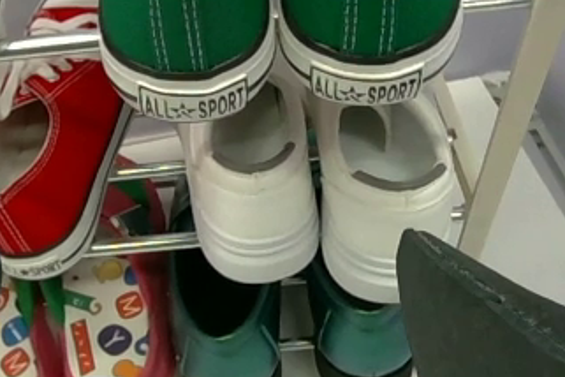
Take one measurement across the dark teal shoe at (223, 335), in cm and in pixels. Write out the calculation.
Physical size ~ 6.9 cm
Opposite edges: (174, 336), (276, 334)
Size in the image = sqrt((276 - 174)**2 + (336 - 334)**2) = 102 px
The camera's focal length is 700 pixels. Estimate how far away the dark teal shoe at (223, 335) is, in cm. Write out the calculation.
Distance from the camera = focal length * physical size / size in the image = 700 * 6.9 / 102 = 47.4 cm
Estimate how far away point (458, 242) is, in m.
0.429
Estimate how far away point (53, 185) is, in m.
0.383
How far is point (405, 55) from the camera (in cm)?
23.8
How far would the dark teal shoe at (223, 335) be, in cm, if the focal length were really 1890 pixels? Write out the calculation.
Distance from the camera = focal length * physical size / size in the image = 1890 * 6.9 / 102 = 127.9 cm
